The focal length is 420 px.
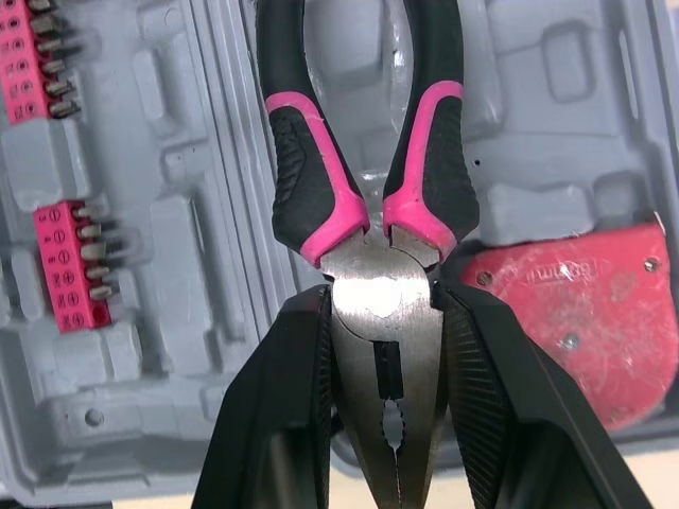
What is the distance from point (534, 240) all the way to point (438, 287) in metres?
0.054

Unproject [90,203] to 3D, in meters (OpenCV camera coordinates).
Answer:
(-0.095, -0.019, 0.155)

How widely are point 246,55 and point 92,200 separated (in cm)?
7.9

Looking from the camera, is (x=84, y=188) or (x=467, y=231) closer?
(x=467, y=231)

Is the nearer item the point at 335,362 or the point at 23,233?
the point at 335,362

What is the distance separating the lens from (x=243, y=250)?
14.1 centimetres

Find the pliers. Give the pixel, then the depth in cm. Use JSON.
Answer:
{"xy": [384, 278], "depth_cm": 8.7}

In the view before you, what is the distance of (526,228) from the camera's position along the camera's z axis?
0.411 feet

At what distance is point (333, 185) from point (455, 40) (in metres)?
0.046

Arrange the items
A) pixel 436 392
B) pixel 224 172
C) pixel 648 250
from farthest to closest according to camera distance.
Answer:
1. pixel 224 172
2. pixel 648 250
3. pixel 436 392

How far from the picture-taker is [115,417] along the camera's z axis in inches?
6.22

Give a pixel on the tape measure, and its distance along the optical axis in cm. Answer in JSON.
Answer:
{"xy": [574, 306], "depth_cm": 12.1}

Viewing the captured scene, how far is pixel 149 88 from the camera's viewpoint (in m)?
0.148

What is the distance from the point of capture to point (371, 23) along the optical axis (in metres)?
0.139

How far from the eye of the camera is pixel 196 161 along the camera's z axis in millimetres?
147

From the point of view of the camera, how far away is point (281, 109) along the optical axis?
3.75 inches

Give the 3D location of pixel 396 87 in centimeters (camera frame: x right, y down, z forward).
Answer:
(1.8, -5.6, 13.9)

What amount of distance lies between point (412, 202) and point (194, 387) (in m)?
0.112

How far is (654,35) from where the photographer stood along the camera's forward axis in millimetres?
121
